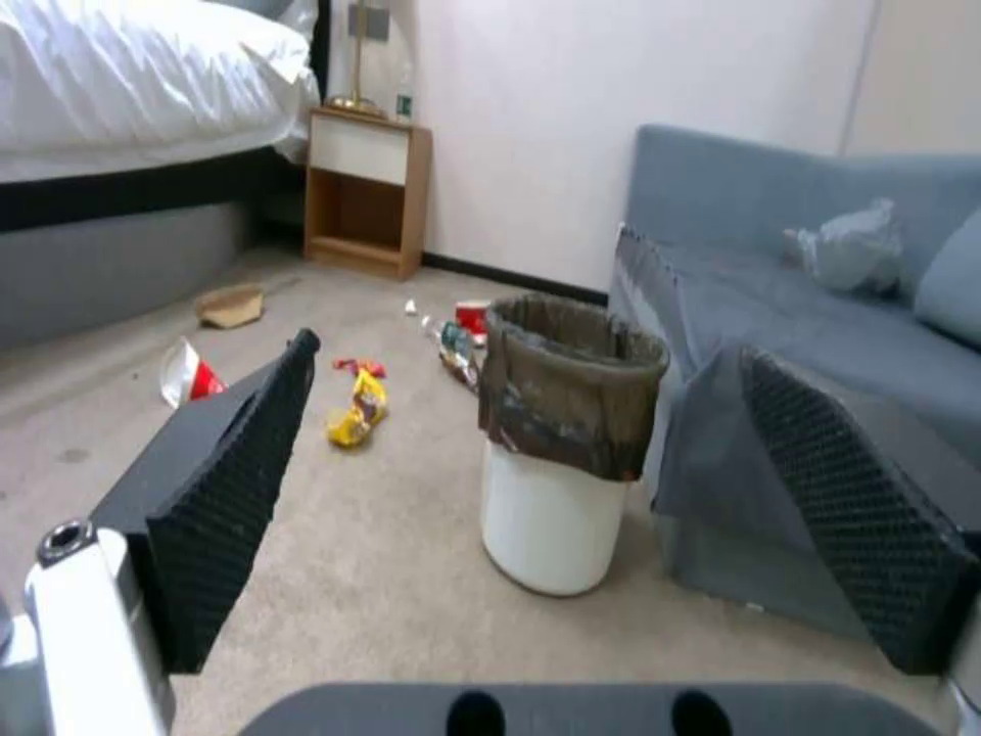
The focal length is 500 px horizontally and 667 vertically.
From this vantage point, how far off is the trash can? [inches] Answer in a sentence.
The trash can has a depth from the camera of 22.4 inches.
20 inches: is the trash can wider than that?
Nope
